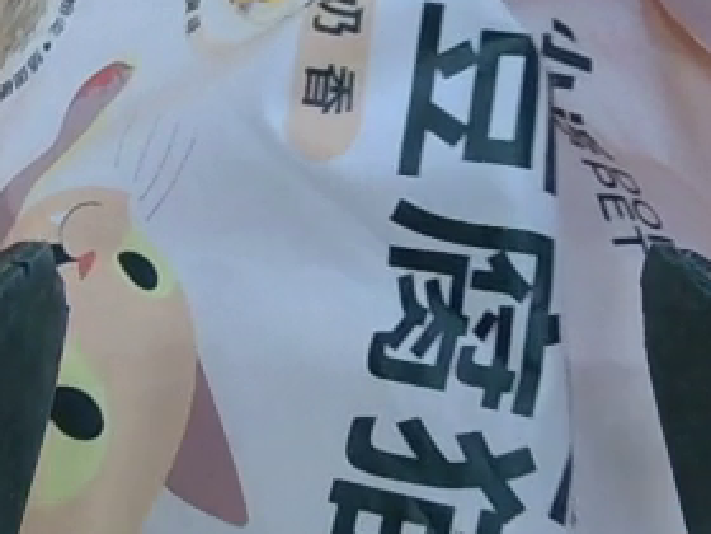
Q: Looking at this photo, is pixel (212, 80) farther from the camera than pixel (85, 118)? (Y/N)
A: N.
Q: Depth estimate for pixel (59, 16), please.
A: Around 0.223 m.
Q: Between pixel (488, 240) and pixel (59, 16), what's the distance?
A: About 0.116 m, straight-line.
